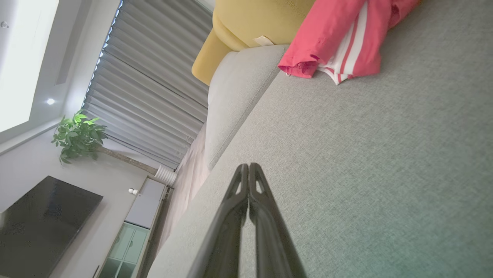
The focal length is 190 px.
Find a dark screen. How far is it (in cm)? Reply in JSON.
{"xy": [42, 224], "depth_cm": 191.7}
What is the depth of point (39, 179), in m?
2.314
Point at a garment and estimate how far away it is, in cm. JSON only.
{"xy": [339, 35], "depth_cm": 18.0}
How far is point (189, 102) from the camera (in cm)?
378.4
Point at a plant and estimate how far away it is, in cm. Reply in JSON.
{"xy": [79, 136], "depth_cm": 288.0}
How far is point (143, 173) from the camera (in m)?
3.602
